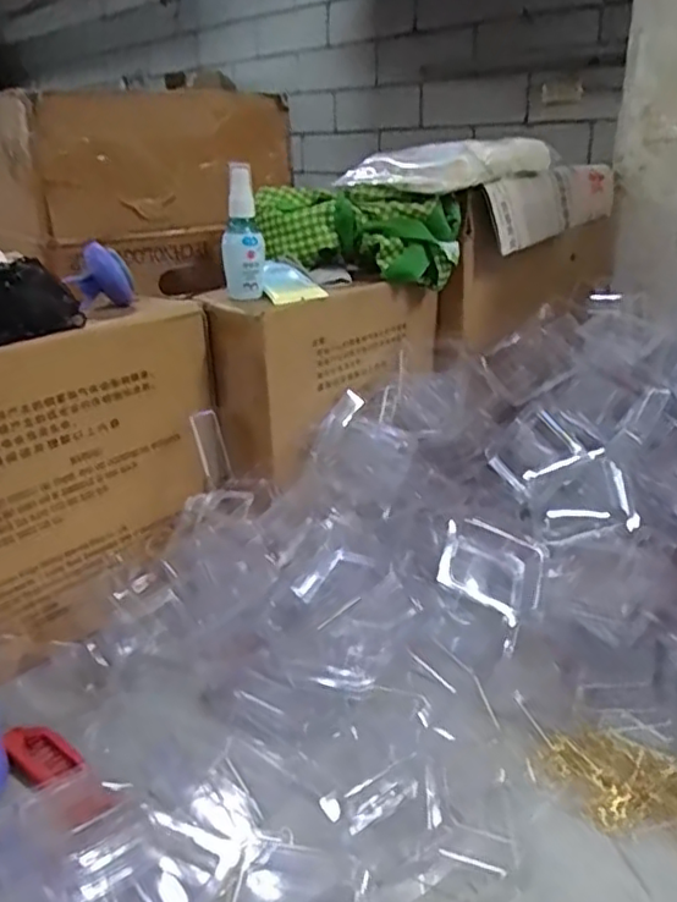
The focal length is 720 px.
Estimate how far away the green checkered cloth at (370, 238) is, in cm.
76.8
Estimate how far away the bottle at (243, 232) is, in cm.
66.9
